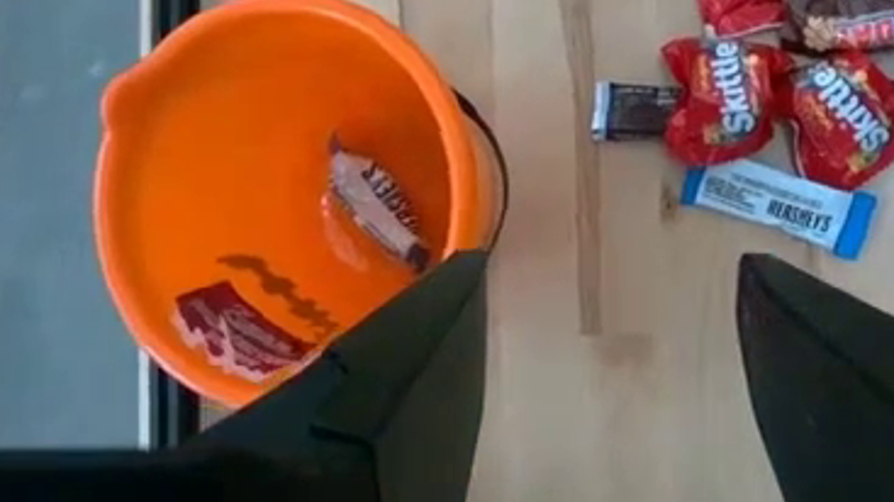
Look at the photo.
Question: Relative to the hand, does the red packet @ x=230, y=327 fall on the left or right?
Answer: Left.

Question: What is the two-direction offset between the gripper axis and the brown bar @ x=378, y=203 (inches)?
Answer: Left by 3.9 in; down by 4.6 in.

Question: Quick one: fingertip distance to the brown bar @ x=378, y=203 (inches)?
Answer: 12.9 in.

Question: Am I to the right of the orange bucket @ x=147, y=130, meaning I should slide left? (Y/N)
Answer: Y.

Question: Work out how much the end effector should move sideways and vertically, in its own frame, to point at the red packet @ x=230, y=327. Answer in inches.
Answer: Left by 6.0 in; down by 5.5 in.

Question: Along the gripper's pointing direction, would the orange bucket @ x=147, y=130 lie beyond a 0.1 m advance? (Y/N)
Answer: Y.

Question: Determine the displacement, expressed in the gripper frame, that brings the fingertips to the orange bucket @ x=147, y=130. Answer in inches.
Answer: Left by 7.2 in; down by 2.1 in; forward by 8.9 in.

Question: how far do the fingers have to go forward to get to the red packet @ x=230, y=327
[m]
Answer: 0.208 m.

